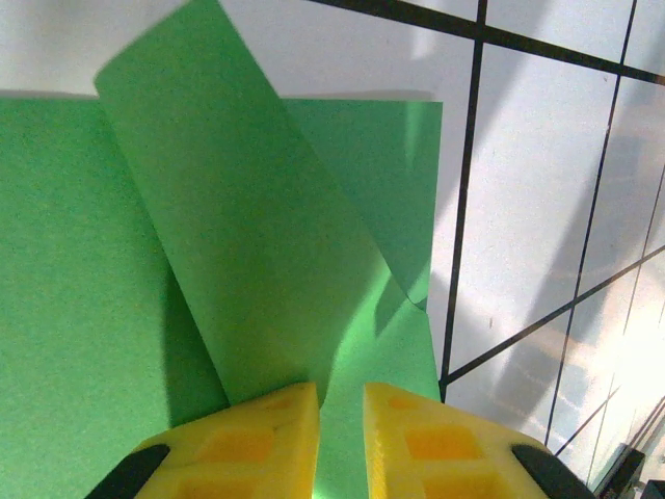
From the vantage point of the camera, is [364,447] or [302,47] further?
[364,447]

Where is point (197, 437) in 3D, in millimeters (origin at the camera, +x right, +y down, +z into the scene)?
(-22, 30, 67)

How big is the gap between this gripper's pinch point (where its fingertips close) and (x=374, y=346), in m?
0.015

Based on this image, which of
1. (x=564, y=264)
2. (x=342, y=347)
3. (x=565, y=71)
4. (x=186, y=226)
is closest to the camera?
(x=186, y=226)

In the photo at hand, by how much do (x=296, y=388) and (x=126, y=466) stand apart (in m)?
0.034

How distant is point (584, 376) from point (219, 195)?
9.64 inches

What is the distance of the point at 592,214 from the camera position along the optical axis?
17.9cm

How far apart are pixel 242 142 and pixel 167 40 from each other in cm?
1.7

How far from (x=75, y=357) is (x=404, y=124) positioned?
7.6cm

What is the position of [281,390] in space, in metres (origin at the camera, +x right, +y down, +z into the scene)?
(-0.010, 0.029, 0.085)

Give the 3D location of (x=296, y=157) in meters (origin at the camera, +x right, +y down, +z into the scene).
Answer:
(-0.006, -0.017, 0.072)

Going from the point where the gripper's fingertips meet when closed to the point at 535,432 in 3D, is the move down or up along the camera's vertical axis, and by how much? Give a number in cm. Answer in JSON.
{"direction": "down", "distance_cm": 5.5}

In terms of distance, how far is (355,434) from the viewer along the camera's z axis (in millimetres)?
102

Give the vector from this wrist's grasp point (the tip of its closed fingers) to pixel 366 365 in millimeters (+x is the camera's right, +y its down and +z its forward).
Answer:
(7, -7, 5)

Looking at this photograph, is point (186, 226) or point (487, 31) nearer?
point (186, 226)

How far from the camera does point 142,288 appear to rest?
0.207 ft

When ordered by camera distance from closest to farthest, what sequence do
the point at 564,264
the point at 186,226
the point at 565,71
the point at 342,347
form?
the point at 186,226, the point at 342,347, the point at 565,71, the point at 564,264

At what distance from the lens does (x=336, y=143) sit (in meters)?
0.080

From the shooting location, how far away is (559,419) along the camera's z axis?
0.220 metres

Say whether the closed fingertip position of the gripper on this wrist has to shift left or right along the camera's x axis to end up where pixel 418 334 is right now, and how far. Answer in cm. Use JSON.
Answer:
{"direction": "right", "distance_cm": 2.2}

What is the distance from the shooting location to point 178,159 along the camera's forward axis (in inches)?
2.38

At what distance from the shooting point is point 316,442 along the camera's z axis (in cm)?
8.6

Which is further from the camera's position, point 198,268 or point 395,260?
point 395,260

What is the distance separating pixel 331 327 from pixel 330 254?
1.7 centimetres

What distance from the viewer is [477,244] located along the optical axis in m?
0.124

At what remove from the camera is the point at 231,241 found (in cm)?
6.9
